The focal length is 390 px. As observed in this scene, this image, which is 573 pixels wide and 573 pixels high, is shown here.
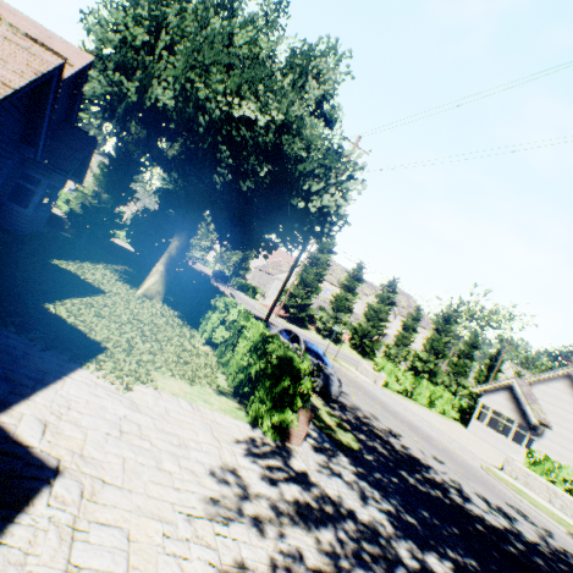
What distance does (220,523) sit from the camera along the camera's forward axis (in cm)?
505

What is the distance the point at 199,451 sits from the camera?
6.45 metres

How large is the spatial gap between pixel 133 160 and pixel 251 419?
1804 cm

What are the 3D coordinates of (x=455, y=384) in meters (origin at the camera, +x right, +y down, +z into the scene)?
(23.56, 13.48, 59.96)

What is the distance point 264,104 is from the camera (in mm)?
10860

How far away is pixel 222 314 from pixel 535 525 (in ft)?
39.6

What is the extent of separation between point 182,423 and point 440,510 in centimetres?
690

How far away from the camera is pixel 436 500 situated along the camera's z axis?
10.9 metres

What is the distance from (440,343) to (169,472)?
186ft

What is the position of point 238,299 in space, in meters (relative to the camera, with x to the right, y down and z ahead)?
(-5.60, 1.30, 44.04)

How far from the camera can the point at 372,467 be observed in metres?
10.5

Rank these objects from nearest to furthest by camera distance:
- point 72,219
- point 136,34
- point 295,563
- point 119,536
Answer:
point 119,536 → point 295,563 → point 136,34 → point 72,219

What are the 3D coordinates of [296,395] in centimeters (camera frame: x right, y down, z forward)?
(16, 235, 899)

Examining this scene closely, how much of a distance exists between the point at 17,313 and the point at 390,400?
22779 millimetres

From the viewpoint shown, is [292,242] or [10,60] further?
[292,242]

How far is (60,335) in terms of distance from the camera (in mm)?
7548

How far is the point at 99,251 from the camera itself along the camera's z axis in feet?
76.0

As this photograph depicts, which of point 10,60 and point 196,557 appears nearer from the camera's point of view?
point 196,557

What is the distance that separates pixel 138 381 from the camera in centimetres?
761

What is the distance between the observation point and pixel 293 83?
15.2m

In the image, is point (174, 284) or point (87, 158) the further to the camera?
point (174, 284)

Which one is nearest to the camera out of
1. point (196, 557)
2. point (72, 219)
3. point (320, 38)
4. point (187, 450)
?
point (196, 557)

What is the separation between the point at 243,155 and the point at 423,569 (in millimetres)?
10720
